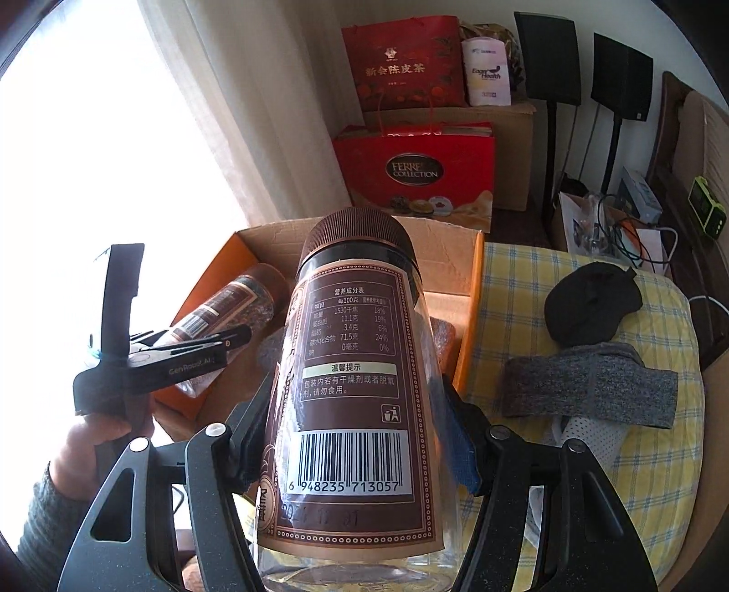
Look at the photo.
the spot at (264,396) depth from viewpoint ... 91 mm
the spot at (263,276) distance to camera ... 304 mm
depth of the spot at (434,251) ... 261 mm
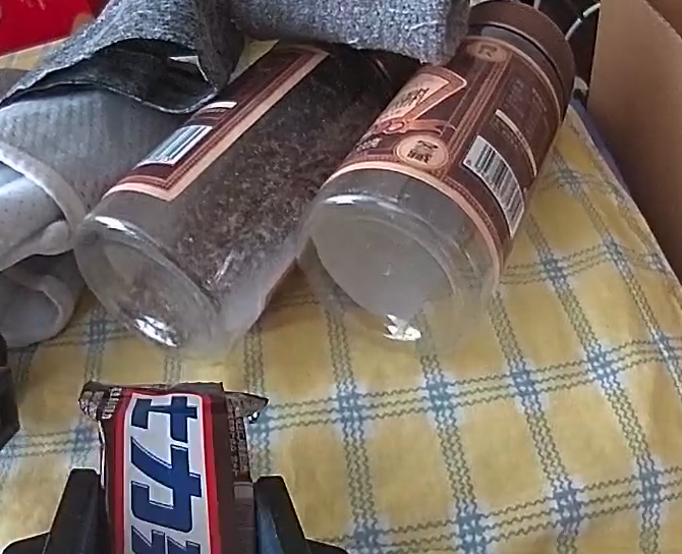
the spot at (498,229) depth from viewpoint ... 184 mm
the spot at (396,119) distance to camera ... 200 mm
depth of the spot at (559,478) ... 172 mm
